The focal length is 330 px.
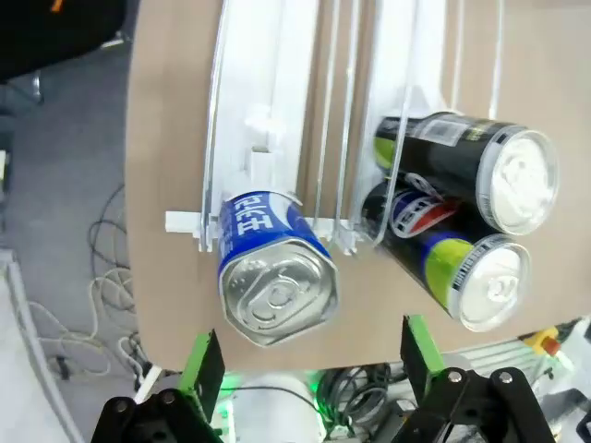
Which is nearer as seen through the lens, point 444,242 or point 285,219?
point 285,219

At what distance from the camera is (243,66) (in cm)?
22.1

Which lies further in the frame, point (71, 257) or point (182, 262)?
point (71, 257)

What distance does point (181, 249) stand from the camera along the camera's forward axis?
0.266 metres

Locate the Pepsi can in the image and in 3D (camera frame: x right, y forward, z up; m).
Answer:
[452,267], at (0.078, 0.160, -0.015)

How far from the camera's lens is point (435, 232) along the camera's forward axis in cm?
18.4

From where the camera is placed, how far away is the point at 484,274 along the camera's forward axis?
154mm

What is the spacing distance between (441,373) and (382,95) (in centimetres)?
22.4

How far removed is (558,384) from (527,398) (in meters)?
0.946

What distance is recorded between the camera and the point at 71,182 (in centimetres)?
101.9

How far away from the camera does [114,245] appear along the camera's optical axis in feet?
3.717

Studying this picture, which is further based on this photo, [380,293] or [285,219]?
[380,293]

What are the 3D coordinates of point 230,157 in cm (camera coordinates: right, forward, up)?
(-5.4, 24.2, 6.1)

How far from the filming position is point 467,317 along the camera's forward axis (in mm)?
162

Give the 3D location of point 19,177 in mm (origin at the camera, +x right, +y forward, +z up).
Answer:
(-1100, 954, 238)

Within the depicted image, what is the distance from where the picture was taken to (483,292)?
0.158 metres

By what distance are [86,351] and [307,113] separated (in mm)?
1541

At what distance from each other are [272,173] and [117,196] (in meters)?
1.058
